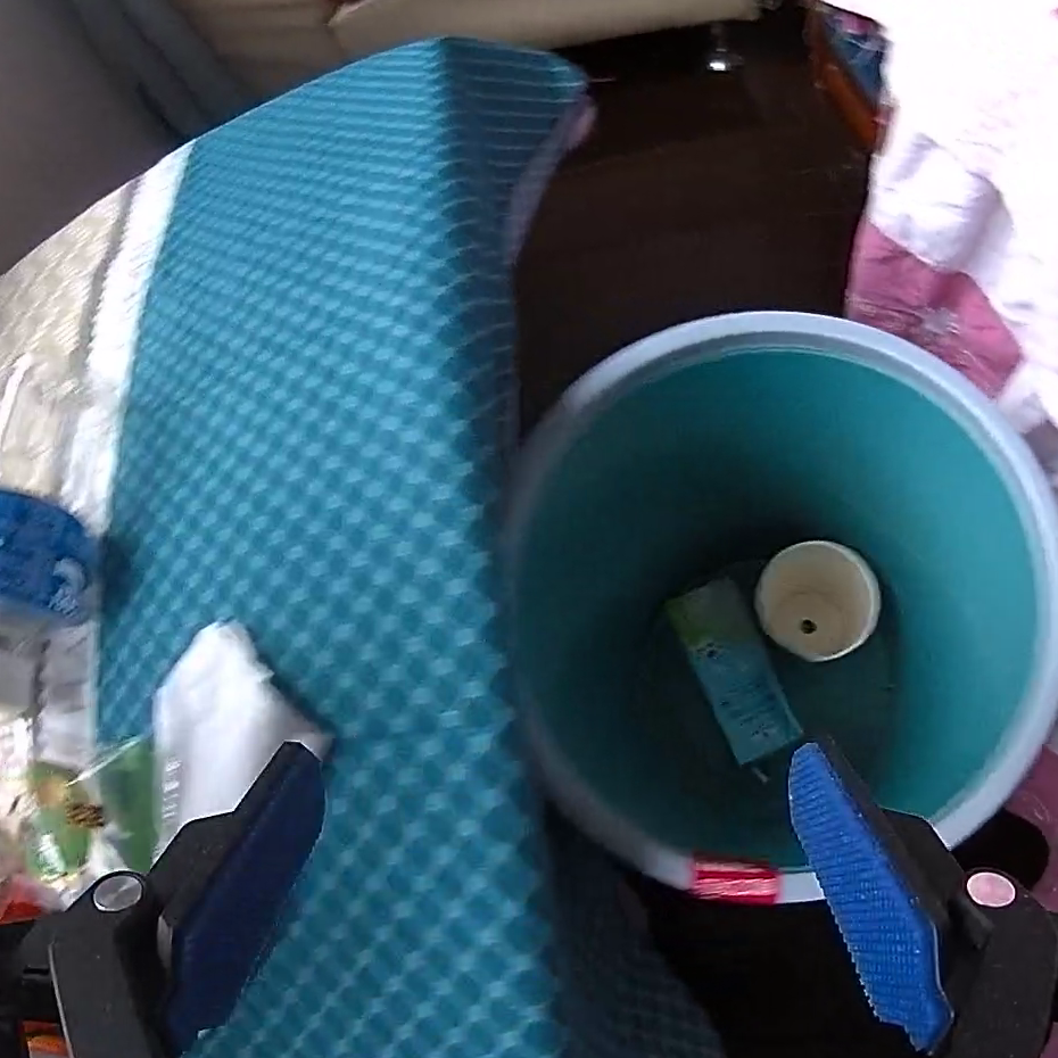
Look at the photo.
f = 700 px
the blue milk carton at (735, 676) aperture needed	50 millimeters
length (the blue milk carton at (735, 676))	122 millimeters
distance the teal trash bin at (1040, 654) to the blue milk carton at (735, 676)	246 millimeters
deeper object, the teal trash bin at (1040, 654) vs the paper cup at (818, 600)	the paper cup
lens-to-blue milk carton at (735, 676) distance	451 millimeters
